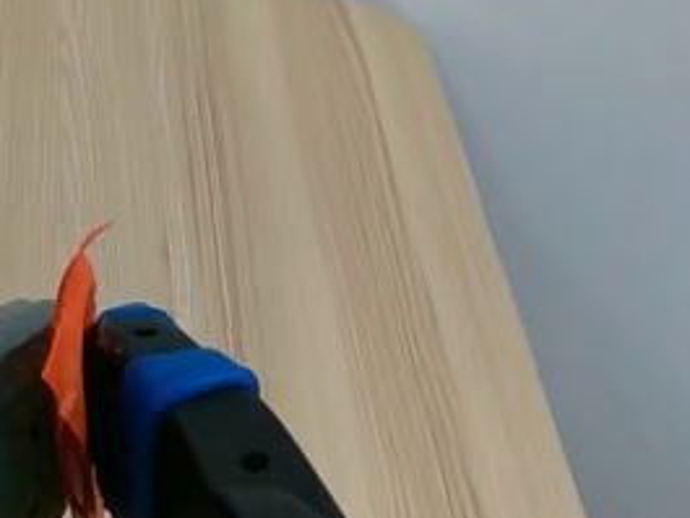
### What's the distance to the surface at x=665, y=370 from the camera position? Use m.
Depth: 0.966 m.

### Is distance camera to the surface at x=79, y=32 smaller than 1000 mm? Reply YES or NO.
YES

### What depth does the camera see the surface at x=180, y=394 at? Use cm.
10.0 cm from the camera.

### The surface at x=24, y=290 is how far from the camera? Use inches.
Depth: 20.8 in.

